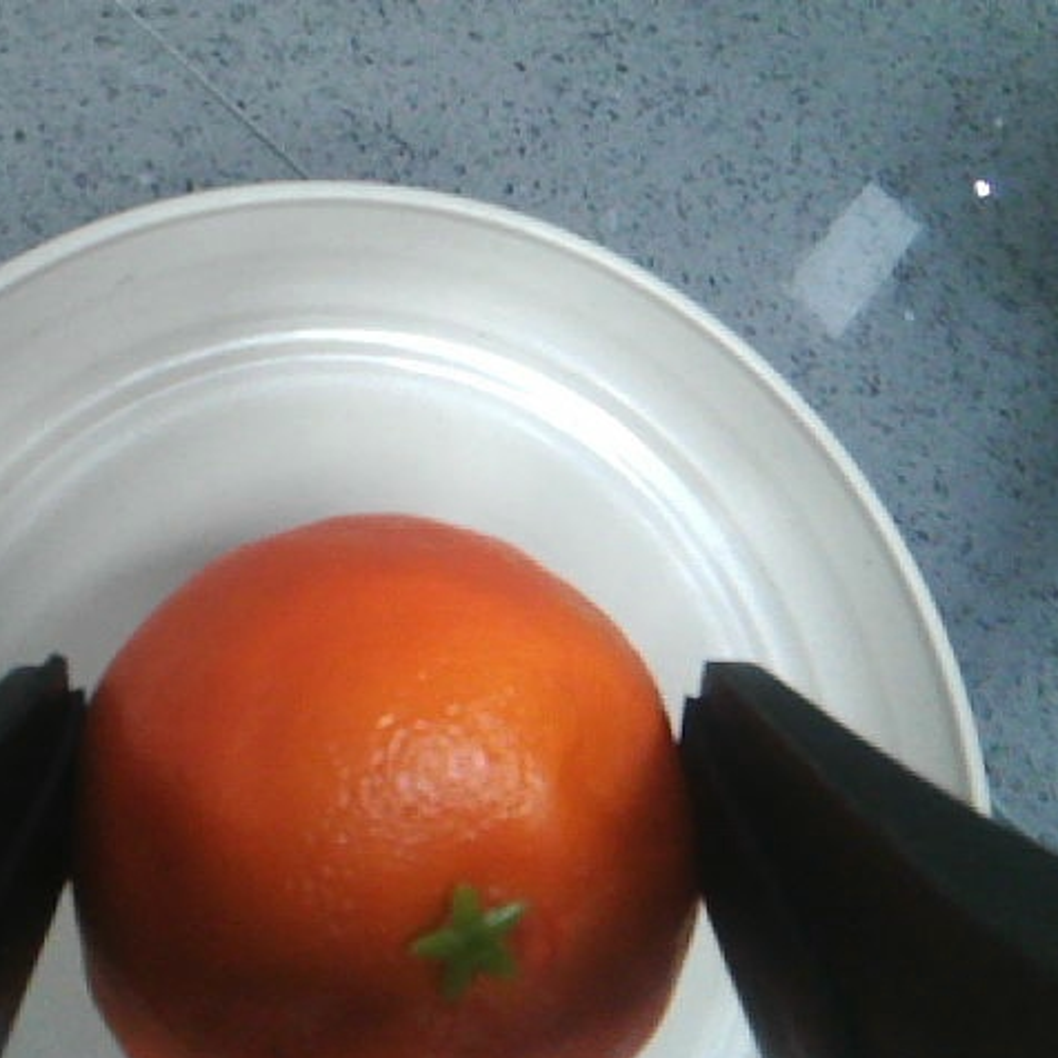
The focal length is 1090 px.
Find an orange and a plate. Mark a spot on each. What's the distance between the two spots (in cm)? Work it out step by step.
Orange: pixel (385, 827), depth ≈ 8.9 cm
Plate: pixel (207, 372), depth ≈ 19.2 cm
Difference across the image ≈ 5.7 cm
Depth difference = 19.2 - 8.9 = 10.3 cm
Straight-line distance = √(difference across the image² + depth difference²) = √(5.7² + 10.3²) = 11.8 cm
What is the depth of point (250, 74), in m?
0.216
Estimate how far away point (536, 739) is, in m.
0.095
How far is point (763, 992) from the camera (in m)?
0.097
